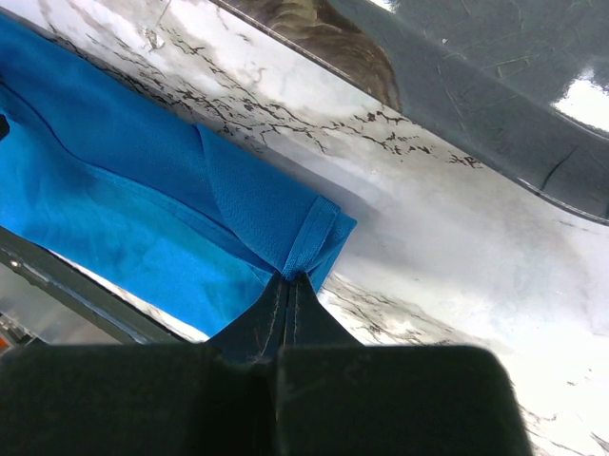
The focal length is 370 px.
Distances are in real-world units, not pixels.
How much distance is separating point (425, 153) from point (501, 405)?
93mm

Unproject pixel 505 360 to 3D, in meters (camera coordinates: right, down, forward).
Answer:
(0.086, 0.057, 0.160)

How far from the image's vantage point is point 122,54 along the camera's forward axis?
141mm

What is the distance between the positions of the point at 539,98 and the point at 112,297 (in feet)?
1.245

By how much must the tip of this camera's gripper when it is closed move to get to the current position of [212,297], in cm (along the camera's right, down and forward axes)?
(-5.2, 2.2, 8.2)

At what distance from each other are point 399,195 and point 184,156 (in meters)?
0.087

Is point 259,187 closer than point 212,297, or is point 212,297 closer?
point 259,187

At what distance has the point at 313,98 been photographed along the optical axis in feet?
0.386

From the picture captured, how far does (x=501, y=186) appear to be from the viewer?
0.109 meters

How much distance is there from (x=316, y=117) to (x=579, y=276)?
98 millimetres

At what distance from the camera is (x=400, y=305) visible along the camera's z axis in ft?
0.549

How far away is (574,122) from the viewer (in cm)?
8.6

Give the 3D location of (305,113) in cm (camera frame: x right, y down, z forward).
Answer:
(0.0, -3.8, 12.2)

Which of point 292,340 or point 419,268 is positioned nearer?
point 292,340

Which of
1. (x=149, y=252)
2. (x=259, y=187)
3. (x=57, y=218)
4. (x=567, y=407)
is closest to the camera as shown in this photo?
(x=259, y=187)

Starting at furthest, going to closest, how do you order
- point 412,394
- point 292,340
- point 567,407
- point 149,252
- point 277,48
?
point 149,252 > point 567,407 > point 277,48 > point 292,340 > point 412,394

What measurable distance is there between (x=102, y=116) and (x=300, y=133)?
94mm

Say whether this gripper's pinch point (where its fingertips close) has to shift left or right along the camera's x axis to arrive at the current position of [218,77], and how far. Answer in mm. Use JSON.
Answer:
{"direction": "left", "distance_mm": 25}

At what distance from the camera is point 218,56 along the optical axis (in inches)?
4.84

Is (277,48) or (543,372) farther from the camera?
(543,372)

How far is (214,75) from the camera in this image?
0.128m

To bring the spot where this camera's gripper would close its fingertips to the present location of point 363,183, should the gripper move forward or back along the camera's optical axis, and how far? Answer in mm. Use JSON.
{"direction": "back", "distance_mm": 18}

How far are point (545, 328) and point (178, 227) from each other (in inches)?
6.85

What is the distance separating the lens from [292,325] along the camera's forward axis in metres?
0.090

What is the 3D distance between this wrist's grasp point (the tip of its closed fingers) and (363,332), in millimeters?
68

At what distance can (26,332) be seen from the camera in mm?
795

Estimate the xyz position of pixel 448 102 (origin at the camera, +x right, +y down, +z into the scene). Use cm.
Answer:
(3.3, -2.9, 8.6)
